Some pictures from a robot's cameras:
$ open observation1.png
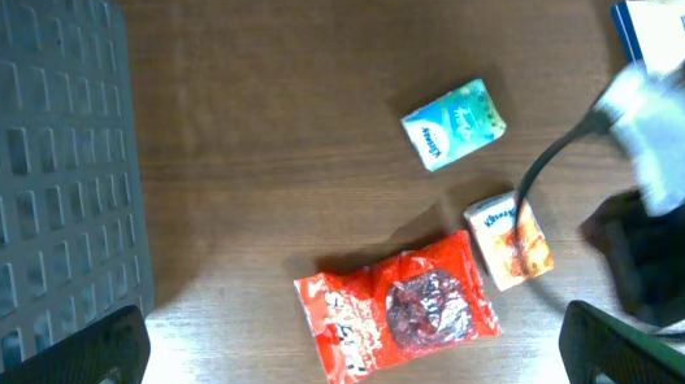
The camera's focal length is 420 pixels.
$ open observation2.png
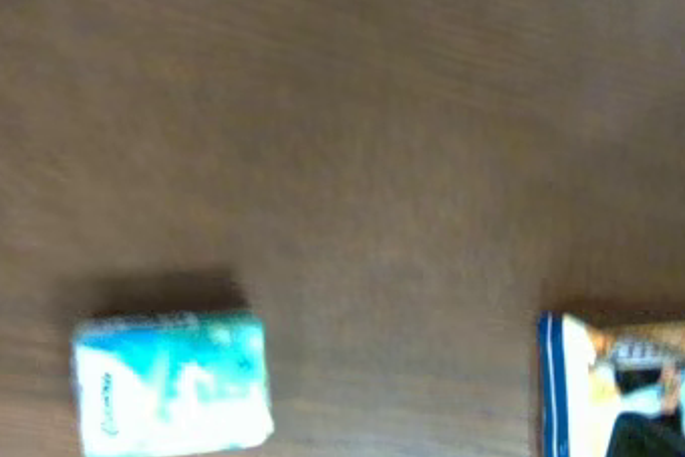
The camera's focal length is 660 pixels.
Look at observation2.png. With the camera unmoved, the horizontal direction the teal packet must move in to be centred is right.
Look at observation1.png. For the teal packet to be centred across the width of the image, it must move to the left.
